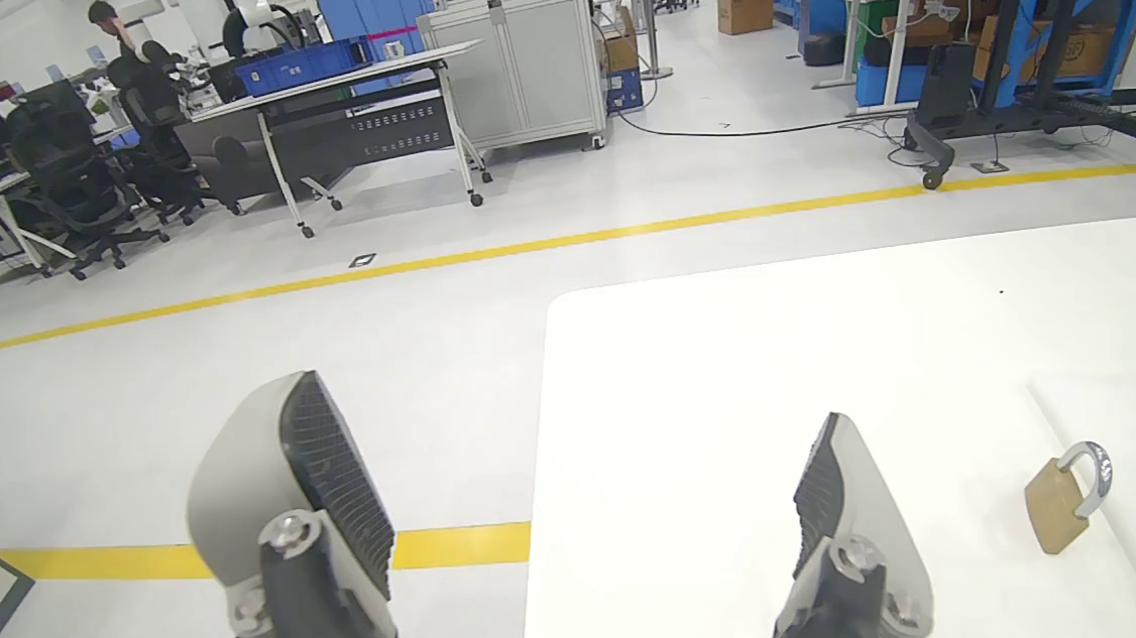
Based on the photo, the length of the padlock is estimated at 5.9 centimeters.
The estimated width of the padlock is 3.4 centimeters.
